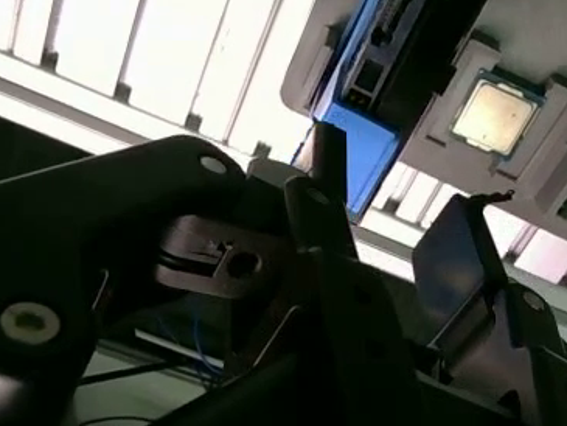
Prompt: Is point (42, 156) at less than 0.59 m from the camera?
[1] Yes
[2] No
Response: 2

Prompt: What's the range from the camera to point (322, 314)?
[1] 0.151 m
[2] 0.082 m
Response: 2

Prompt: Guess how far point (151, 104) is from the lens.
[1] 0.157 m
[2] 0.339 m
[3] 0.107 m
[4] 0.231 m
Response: 2

